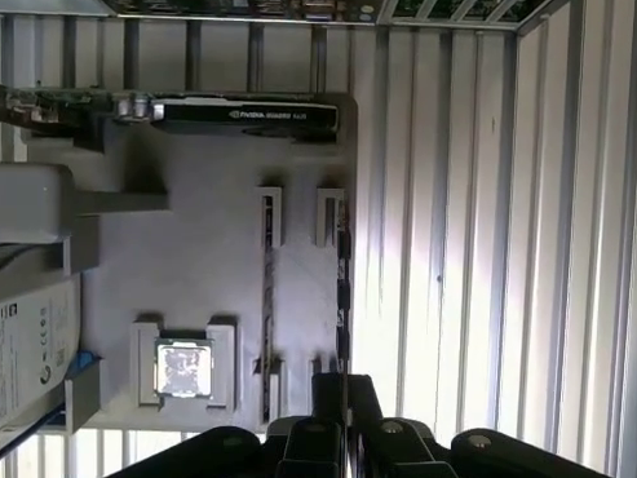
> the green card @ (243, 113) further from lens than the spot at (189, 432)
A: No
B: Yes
A
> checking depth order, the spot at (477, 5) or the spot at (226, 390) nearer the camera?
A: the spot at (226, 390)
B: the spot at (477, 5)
B
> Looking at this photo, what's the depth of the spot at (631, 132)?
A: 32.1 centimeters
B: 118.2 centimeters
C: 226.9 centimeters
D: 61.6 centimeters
A
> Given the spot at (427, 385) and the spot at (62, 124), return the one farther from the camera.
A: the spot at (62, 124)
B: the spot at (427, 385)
B
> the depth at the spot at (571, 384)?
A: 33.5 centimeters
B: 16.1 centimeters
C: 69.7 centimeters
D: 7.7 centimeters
A
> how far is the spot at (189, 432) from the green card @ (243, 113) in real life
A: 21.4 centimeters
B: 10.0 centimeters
A
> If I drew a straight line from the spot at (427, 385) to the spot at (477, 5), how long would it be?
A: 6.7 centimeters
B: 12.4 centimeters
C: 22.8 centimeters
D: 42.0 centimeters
C
